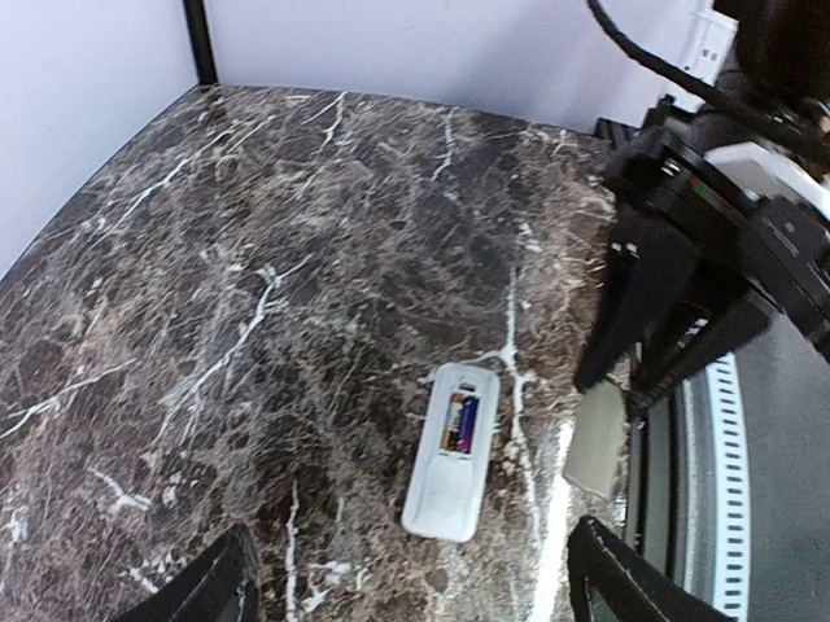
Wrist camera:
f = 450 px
Tearing strips off a print of this image starting at its bottom, which of the purple battery seen at (471,404) or the white remote control is torn away first?
=> the white remote control
If the image were displayed upside down on a monitor, which of the purple battery seen at (471,404) or the white remote control would a viewer see further down the screen?
=> the purple battery
